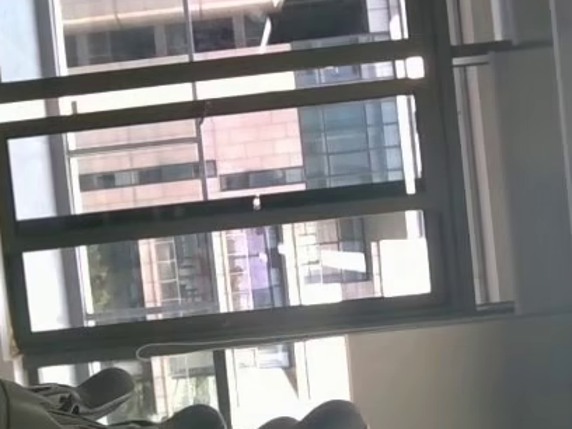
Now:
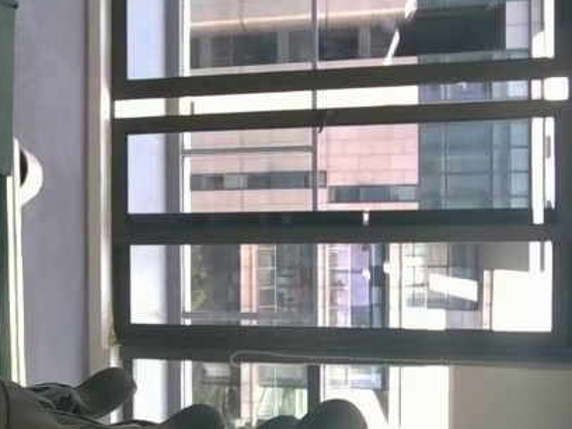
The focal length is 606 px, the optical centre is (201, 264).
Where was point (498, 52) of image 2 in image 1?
[363, 36]
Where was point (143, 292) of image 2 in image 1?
[42, 298]
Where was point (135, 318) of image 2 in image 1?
[36, 326]
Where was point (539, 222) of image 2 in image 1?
[412, 192]
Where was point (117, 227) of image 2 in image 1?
[6, 236]
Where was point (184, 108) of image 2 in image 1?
[65, 108]
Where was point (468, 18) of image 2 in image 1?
[333, 5]
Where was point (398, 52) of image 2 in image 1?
[272, 40]
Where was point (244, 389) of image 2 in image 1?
[157, 383]
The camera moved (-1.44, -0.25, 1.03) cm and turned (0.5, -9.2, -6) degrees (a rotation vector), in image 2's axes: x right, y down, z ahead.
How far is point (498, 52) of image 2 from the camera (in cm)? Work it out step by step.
In image 1: (363, 36)
Lens distortion: small
With the camera's turn undone = (363, 36) rotated by (-0.5, 9.2, 6) degrees = (497, 53)
Disparity in x = 497 - 498 = -1 px, too small to triangulate
Estimated depth: about 193.3 cm
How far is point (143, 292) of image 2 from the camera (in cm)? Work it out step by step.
In image 1: (42, 298)
Lens distortion: small
With the camera's turn undone = (42, 298) rotated by (-0.5, 9.2, 6) degrees = (140, 291)
Disparity in x = 140 - 143 = -3 px, too small to triangulate
Estimated depth: about 220.9 cm
